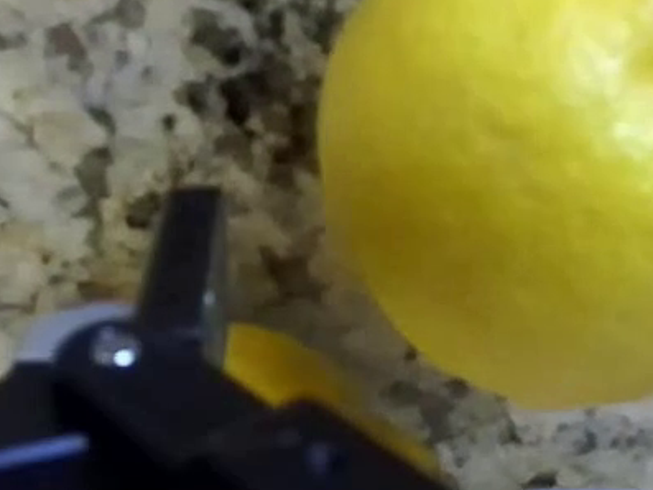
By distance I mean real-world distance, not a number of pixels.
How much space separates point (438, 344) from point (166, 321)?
0.140 feet

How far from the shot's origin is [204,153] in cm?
19.3

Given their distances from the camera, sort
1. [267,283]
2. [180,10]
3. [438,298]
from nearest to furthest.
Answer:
[438,298]
[180,10]
[267,283]

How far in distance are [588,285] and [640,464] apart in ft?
0.34

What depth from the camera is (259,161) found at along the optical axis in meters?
0.19

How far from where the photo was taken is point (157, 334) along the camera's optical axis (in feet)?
0.40

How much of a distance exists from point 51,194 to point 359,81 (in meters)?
0.07

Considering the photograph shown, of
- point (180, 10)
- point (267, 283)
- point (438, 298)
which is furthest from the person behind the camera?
point (267, 283)

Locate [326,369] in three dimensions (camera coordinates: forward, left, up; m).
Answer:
(0.193, 0.000, -0.019)

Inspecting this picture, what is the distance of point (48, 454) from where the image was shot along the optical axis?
114mm

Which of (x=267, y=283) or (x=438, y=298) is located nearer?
(x=438, y=298)

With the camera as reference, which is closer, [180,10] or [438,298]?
[438,298]

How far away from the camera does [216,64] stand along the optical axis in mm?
185

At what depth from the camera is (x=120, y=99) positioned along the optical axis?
0.19m

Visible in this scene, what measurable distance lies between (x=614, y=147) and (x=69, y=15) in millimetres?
90

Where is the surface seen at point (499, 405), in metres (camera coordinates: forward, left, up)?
(0.221, -0.031, -0.029)

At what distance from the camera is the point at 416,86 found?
0.447 ft

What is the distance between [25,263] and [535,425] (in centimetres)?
9.5

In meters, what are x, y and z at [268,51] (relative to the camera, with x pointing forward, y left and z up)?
(0.184, 0.009, 0.030)

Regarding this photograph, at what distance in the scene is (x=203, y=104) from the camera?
0.19m

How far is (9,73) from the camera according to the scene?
0.19 m
